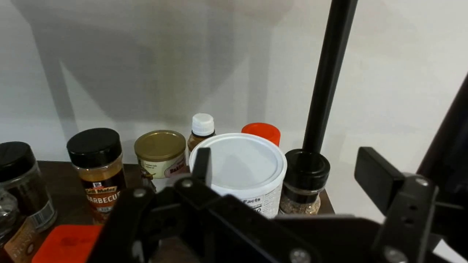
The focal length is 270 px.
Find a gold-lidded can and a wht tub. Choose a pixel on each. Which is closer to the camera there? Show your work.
Gold-lidded can: at (159, 148), depth ≈ 36.6 cm
Wht tub: at (239, 160), depth ≈ 28.9 cm
Comparison: 28.9 < 36.6
Closer to the camera: wht tub
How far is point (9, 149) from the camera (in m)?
0.322
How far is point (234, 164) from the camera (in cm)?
28.2
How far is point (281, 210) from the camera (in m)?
0.323
